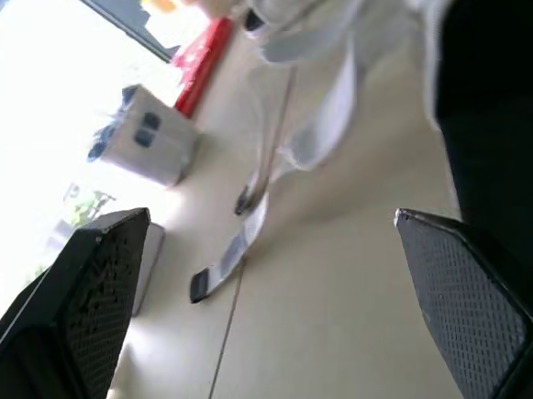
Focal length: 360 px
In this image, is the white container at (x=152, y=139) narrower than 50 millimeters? no
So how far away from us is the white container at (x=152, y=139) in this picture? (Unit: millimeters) 491 millimeters from the camera.
